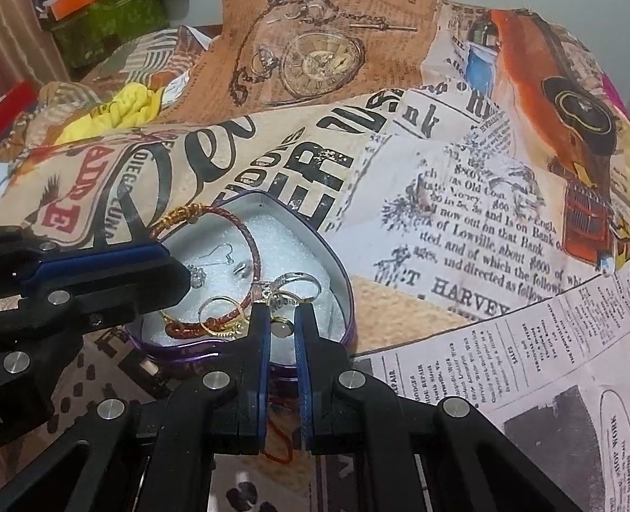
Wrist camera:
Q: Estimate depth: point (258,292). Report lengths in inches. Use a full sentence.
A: Point (258,292) appears at a camera distance of 5.7 inches.
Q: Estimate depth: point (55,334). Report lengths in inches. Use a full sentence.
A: Point (55,334) appears at a camera distance of 2.7 inches.
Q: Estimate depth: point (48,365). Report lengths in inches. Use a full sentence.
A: Point (48,365) appears at a camera distance of 2.3 inches.
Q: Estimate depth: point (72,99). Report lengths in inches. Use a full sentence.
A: Point (72,99) appears at a camera distance of 26.1 inches.
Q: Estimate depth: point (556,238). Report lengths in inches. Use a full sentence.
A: Point (556,238) appears at a camera distance of 7.2 inches.
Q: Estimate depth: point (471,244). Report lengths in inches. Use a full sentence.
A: Point (471,244) appears at a camera distance of 7.3 inches.
